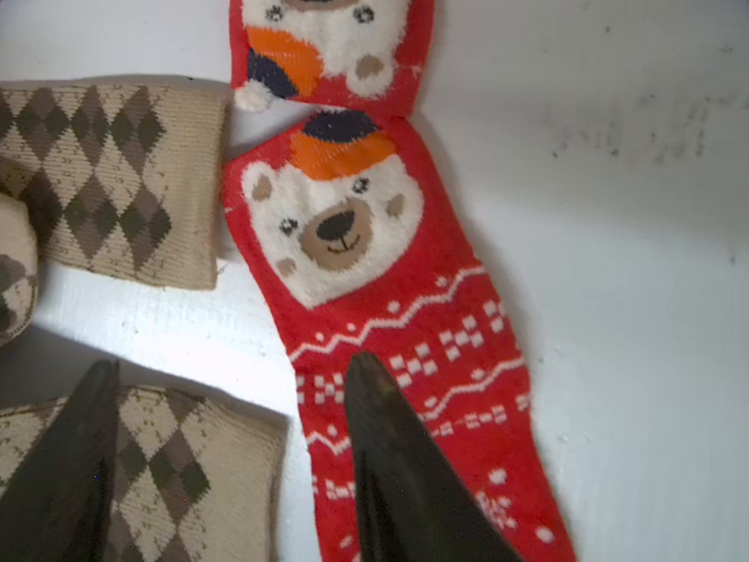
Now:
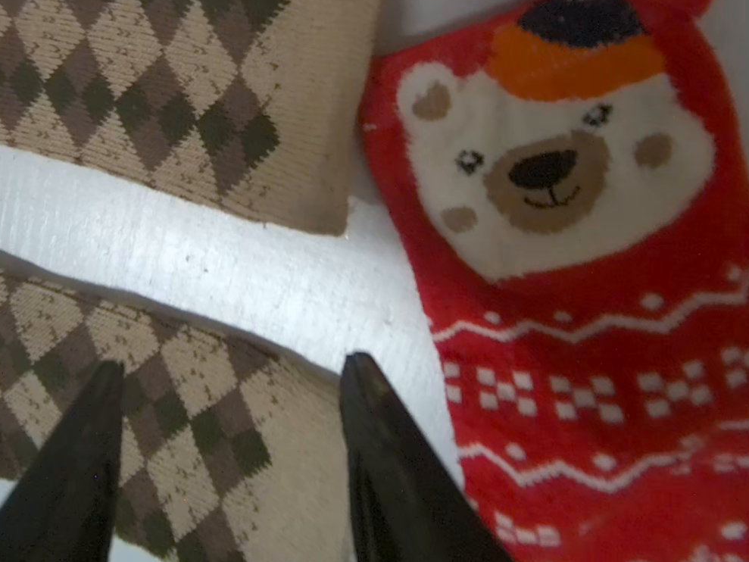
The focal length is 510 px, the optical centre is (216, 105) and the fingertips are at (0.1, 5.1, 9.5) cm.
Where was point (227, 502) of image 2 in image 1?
[182, 528]
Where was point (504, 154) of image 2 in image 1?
[311, 218]
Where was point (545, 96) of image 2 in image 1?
[327, 177]
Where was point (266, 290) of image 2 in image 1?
[179, 341]
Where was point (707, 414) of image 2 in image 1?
[438, 382]
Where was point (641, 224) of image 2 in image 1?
[392, 256]
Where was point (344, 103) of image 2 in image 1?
[206, 195]
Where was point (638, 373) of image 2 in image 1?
[390, 358]
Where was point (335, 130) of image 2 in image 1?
[201, 215]
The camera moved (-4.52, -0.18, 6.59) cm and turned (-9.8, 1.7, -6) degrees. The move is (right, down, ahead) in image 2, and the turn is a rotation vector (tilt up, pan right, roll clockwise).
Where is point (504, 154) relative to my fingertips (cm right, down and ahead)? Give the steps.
Match in image 1: (311, 218)
Lens distortion: small
With the camera's turn undone = (311, 218) rotated by (9.8, -1.7, 6) degrees = (286, 137)
Parallax in x = 286 - 504 = -218 px
Pixels from centre = 286 - 216 = 70 px
Depth = (focal length * move right - pixels from centre * move ahead) / parallax = (510 * (-4.52) - 70 * 6.59) / (-218) = (-2305.2 - 461.3) / (-218) = -2766.5 / (-218) = 12.7 cm
Right of the camera = (x - centre x) * depth / focal length = (504 - 216) * 12.7 / 510 = 7.2 cm
Down from the camera = (y - centre y) * depth / focal length = (154 - 105) * 12.7 / 510 = 1.2 cm
Offset = (right, down, depth) - fingertips = (7.2, 1.2, 12.7) - (0.1, 5.1, 9.5) = (7.1, -3.9, 3.2) cm
Between the fingers? no
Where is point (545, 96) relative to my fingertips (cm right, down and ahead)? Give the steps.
Match in image 1: (327, 177)
Lens distortion: small
With the camera's turn undone = (327, 177) rotated by (9.8, -1.7, 6) degrees = (307, 99)
Parallax in x = 307 - 545 = -238 px
Pixels from centre = 307 - 216 = 91 px
Depth = (focal length * move right - pixels from centre * move ahead) / parallax = (510 * (-4.52) - 91 * 6.59) / (-238) = (-2305.2 - 599.69) / (-238) = -2904.89 / (-238) = 12.2 cm
Right of the camera = (x - centre x) * depth / focal length = (545 - 216) * 12.2 / 510 = 7.9 cm
Down from the camera = (y - centre y) * depth / focal length = (96 - 105) * 12.2 / 510 = -0.2 cm
Offset = (right, down, depth) - fingertips = (7.9, -0.2, 12.2) - (0.1, 5.1, 9.5) = (7.8, -5.3, 2.7) cm
Between the fingers? no
